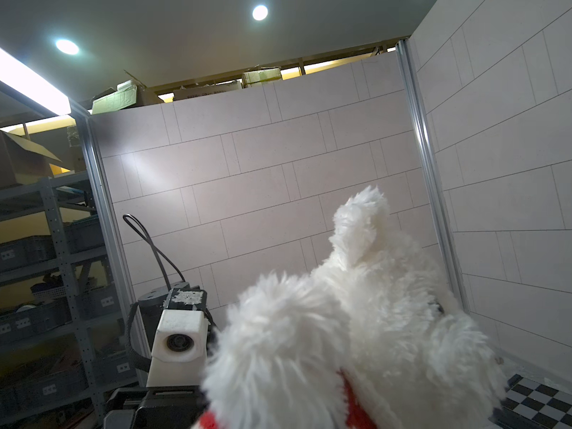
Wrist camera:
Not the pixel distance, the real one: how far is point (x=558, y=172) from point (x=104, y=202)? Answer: 1.119 metres
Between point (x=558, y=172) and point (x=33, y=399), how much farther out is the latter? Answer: 1.059 metres
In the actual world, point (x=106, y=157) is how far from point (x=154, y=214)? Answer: 0.217 metres
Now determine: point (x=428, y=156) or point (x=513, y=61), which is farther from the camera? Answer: point (x=428, y=156)
